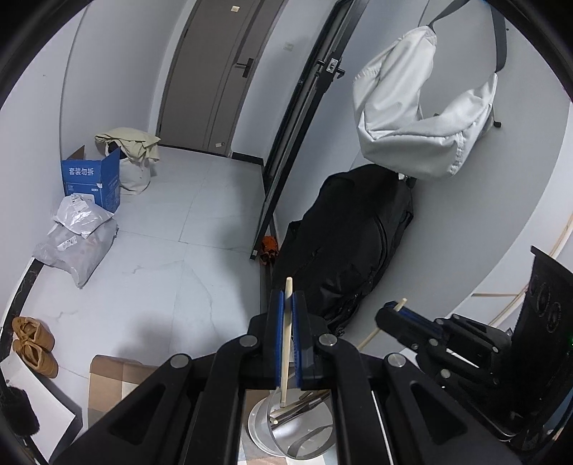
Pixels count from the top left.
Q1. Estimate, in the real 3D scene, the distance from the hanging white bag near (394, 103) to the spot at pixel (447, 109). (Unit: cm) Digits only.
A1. 9.1

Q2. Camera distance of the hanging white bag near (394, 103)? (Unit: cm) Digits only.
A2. 26.0

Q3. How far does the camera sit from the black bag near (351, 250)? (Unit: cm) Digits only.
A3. 39.3

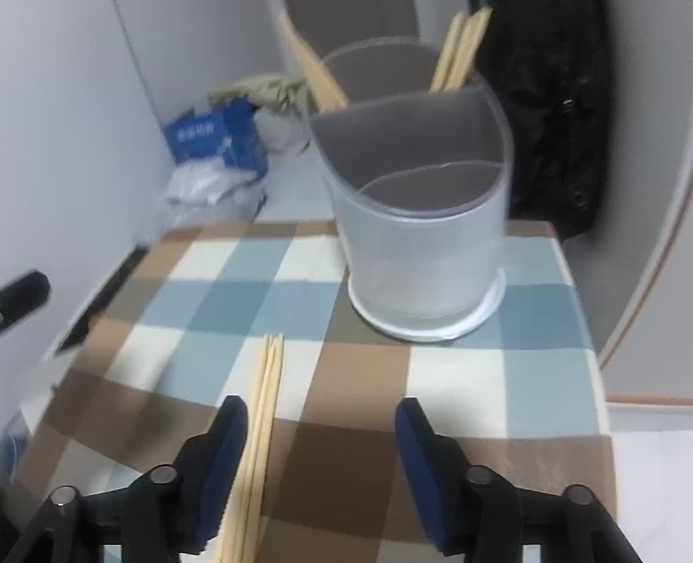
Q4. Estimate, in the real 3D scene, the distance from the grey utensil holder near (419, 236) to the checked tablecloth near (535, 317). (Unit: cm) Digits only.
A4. 12.2

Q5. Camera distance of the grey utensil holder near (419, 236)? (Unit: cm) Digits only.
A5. 17.4

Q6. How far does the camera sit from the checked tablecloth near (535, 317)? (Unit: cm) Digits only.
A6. 22.9

